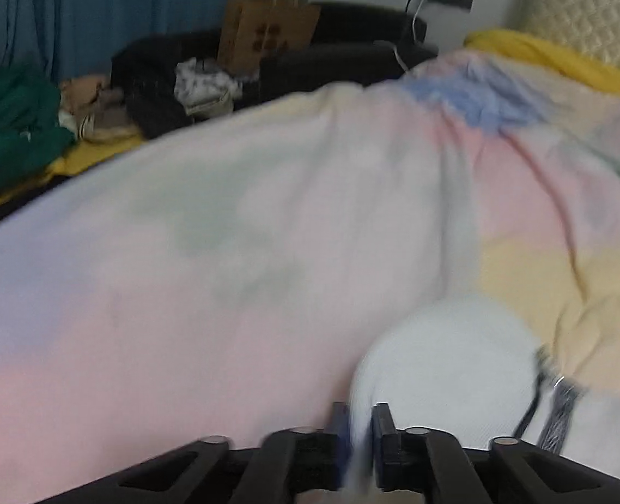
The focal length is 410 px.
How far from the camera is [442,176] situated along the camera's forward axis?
1.200 ft

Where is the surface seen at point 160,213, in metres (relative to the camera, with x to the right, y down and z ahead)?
(-0.103, -0.029, 0.265)

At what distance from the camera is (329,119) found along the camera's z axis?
1.358 ft

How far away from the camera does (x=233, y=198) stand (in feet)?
0.950

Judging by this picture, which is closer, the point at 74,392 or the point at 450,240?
the point at 74,392

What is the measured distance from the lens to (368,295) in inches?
9.24

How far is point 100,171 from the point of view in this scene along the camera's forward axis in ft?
0.968

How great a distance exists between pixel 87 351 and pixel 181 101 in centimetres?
92.3

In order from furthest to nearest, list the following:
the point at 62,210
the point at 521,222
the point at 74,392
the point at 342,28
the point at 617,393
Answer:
the point at 342,28 > the point at 521,222 > the point at 62,210 > the point at 617,393 > the point at 74,392

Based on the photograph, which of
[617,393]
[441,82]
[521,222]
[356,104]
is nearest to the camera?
[617,393]

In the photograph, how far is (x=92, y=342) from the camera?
17.8 cm

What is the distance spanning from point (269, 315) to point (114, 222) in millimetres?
130

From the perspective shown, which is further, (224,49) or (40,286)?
(224,49)

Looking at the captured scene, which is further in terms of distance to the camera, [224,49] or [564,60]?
[224,49]

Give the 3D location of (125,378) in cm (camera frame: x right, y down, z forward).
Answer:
(-8.7, 5.5, 16.7)

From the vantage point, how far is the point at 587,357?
0.213m

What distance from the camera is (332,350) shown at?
7.83 inches

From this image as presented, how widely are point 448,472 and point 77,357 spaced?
0.174 metres

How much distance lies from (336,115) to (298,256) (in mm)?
235

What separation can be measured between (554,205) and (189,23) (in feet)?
4.647

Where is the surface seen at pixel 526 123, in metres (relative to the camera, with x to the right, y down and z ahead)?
(0.334, -0.218, 0.558)

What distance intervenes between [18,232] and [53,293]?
0.253 ft

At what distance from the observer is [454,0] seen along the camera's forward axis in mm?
1156
